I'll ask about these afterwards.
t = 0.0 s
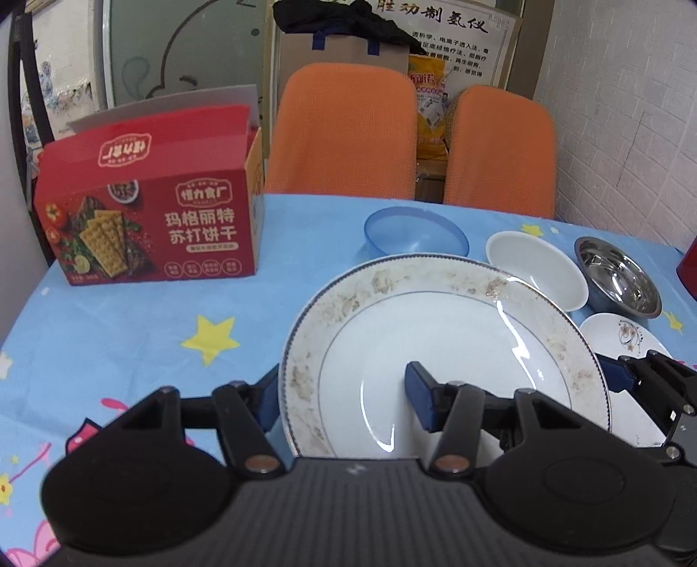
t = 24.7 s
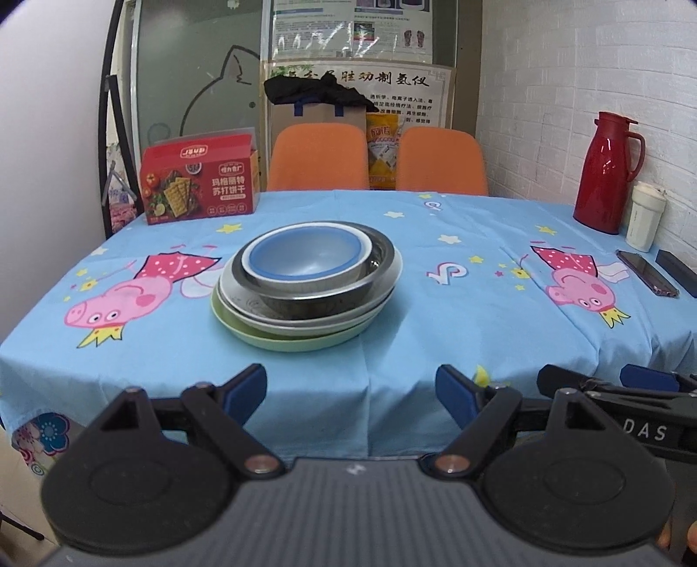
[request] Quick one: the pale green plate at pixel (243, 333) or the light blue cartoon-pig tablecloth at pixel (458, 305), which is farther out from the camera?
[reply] The light blue cartoon-pig tablecloth
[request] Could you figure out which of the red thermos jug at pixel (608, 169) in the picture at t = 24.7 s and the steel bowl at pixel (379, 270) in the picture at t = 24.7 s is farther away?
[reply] The red thermos jug
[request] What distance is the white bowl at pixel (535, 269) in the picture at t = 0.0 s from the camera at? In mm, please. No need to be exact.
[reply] ~318mm
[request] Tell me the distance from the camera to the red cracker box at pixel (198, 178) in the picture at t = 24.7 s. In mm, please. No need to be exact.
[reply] ~519mm
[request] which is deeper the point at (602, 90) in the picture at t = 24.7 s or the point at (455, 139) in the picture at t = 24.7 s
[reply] The point at (455, 139) in the picture at t = 24.7 s
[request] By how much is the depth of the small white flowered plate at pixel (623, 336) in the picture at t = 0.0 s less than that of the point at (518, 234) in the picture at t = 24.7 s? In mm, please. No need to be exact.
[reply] 270mm
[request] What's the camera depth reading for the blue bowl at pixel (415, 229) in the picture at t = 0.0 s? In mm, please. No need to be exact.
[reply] ~339mm
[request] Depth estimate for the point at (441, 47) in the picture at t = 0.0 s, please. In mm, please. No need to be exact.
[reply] ~945mm
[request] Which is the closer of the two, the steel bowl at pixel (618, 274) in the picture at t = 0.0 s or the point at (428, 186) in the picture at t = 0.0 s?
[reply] The steel bowl at pixel (618, 274) in the picture at t = 0.0 s
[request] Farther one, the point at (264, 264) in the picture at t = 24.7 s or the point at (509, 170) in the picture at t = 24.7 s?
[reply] The point at (509, 170) in the picture at t = 24.7 s
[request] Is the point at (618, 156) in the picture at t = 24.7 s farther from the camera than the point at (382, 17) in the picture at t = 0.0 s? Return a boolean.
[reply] False
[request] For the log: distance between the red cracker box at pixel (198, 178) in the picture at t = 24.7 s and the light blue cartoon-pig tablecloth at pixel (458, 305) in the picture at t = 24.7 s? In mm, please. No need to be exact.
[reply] ~493mm
